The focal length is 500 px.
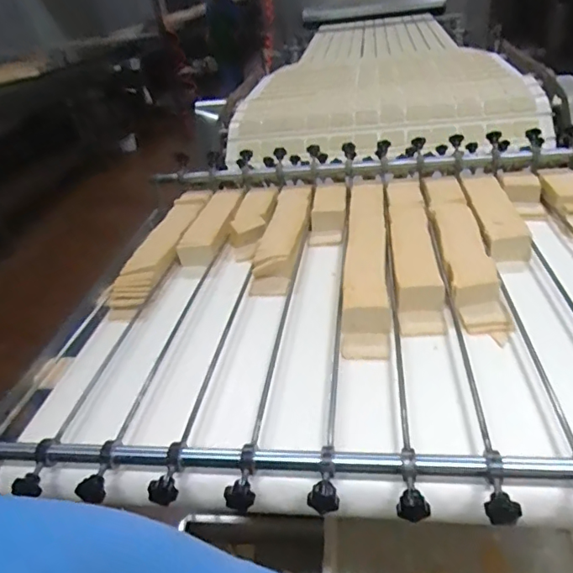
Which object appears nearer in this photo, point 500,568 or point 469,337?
point 469,337

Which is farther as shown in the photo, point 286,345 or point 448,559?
point 448,559

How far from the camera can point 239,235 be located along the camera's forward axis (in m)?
1.16

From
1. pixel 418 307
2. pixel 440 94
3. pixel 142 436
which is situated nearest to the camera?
pixel 142 436

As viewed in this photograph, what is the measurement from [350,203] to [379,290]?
13.81 inches

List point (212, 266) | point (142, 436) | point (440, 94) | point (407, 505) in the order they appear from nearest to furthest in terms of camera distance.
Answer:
point (407, 505) < point (142, 436) < point (212, 266) < point (440, 94)

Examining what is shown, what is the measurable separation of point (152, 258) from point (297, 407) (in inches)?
19.33

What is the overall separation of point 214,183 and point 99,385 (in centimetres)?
75.2

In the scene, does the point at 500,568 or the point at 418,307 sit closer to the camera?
the point at 418,307

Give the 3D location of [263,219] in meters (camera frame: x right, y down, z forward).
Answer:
(-0.055, -0.158, 1.179)

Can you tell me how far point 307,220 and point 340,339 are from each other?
1.357ft

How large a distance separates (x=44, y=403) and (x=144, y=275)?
330mm

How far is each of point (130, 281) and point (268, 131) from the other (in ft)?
3.40

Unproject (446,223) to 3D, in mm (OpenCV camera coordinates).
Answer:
(330, -129, 1029)

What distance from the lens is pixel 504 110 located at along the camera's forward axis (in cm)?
168.2

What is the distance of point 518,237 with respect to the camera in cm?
94.7

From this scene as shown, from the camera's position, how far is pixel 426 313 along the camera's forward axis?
85.0 cm

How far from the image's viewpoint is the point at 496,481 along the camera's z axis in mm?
557

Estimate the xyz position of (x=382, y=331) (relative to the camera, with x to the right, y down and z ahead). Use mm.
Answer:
(155, 72, 803)

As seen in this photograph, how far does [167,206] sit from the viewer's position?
137.6cm

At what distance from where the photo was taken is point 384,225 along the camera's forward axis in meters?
1.06

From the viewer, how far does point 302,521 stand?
4.439 ft

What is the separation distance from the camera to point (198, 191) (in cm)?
139.0
